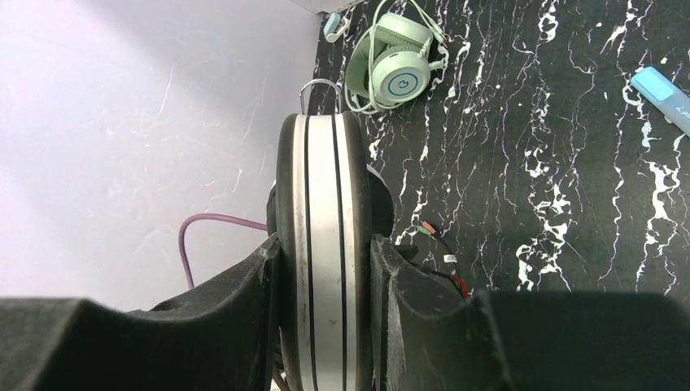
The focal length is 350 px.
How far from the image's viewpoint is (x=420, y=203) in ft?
2.009

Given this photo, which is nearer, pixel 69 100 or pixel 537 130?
pixel 537 130

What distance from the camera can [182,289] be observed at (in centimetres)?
76.0

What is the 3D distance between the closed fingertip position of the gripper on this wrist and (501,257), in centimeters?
42.0

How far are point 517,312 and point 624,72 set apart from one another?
0.523 meters

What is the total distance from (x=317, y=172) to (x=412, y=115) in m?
0.547

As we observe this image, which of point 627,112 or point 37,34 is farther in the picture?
point 37,34

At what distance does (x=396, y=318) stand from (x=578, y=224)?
454mm

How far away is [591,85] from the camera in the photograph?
44.0 centimetres

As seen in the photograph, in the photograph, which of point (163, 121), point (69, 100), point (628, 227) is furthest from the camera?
point (163, 121)

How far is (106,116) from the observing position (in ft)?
2.137

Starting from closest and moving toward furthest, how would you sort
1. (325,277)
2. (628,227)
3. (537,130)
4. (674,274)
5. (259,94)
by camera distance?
1. (325,277)
2. (674,274)
3. (628,227)
4. (537,130)
5. (259,94)

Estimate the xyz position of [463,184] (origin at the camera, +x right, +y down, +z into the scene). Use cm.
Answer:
(18.6, -2.3, 55.5)

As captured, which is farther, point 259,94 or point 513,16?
point 259,94

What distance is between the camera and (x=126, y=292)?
690 mm

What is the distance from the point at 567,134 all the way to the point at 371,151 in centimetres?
35.4

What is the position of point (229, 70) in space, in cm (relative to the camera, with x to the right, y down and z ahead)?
(-26.6, -29.3, 80.2)

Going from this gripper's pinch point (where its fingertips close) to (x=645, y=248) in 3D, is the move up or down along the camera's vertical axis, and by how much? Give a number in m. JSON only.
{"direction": "down", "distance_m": 0.037}

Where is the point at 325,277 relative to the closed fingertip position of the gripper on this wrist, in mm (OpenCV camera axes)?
(0, 11, -21)

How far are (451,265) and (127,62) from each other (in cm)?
69.9

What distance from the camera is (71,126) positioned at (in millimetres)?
619

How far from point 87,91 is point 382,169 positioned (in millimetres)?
558

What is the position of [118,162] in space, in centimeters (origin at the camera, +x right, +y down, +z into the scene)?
(-43.5, -7.0, 66.9)

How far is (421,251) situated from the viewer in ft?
1.963

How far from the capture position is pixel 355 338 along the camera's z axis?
133mm

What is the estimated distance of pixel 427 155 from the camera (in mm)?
614

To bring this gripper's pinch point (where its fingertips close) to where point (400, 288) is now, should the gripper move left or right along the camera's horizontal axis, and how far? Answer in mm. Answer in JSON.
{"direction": "right", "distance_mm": 21}
